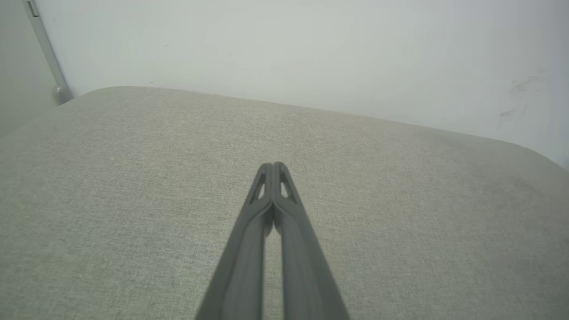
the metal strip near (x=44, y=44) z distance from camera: 58 cm
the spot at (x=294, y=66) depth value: 61 cm
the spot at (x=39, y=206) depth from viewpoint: 20 cm
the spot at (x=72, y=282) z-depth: 16 cm
